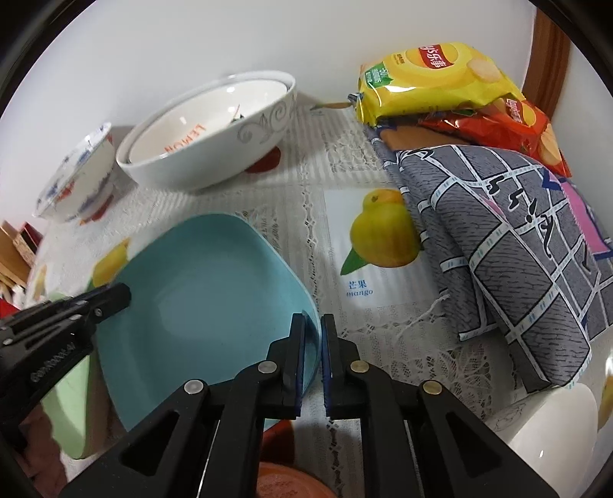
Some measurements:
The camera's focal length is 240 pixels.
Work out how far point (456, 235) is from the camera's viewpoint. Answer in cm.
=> about 11.1 cm
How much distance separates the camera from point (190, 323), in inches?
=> about 5.4 in
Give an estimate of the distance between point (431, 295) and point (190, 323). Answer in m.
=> about 0.156 m
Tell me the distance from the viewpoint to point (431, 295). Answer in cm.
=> about 13.6 cm
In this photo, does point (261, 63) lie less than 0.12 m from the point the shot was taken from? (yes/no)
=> no
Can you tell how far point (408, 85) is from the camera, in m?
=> about 0.166 m
